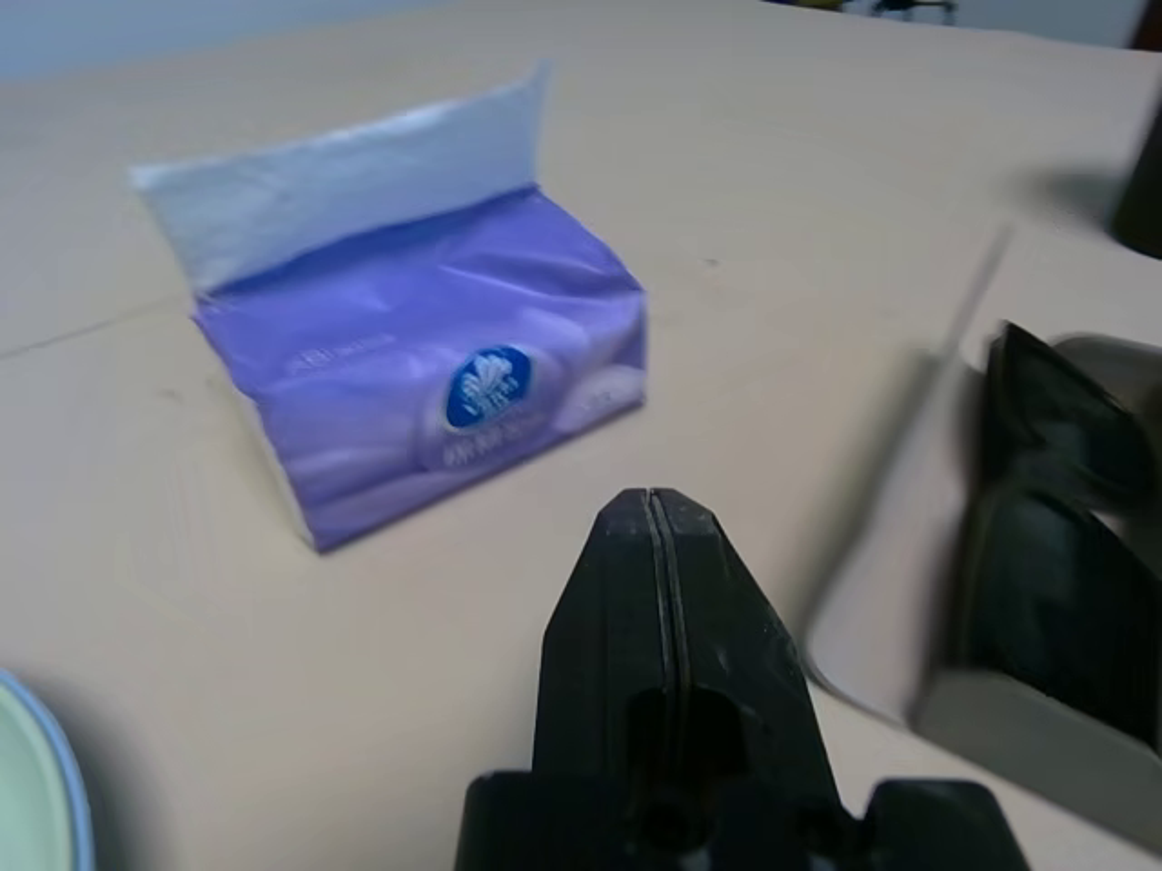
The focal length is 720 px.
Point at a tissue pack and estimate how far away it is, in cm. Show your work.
Pixel: (427, 389)
Endpoints: (338, 131), (495, 472)
Apparent size = sqrt((495 - 338)^2 + (472 - 131)^2) = 375 px
Actual size ≈ 10.2 cm
Distance = focal length * actual size / apparent size = 720 * 10.2 / 375 = 19.6 cm
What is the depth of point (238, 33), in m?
0.815
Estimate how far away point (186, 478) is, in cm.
23.3
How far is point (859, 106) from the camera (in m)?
0.491
